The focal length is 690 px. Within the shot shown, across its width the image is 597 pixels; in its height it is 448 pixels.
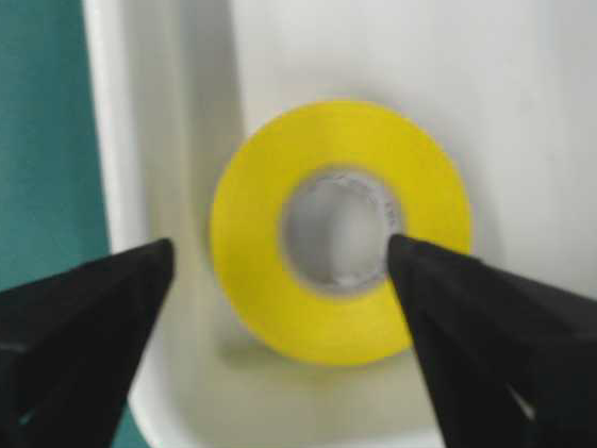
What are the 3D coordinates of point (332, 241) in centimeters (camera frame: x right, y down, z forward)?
(1.1, 0.5, 21.5)

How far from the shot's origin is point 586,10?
0.24 m

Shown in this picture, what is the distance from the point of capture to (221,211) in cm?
19.5

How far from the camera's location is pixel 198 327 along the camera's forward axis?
0.20 m

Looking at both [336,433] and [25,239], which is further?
[25,239]

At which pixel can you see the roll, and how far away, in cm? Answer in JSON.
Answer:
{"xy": [280, 244], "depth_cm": 19.8}

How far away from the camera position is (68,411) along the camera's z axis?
115 mm

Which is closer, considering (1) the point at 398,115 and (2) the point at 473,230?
(1) the point at 398,115

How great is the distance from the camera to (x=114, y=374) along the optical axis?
0.13m

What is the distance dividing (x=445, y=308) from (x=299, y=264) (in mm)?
88

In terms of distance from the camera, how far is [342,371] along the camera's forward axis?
8.36 inches

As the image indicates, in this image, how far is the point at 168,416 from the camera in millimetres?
171

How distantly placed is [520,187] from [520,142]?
0.01m

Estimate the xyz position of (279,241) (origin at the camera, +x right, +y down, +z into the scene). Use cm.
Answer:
(-0.5, 0.5, 19.8)

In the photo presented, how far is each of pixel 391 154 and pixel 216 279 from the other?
0.07 metres

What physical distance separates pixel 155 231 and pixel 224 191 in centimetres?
2.9

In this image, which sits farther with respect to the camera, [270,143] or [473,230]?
[473,230]

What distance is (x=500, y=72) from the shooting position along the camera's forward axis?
0.764 feet
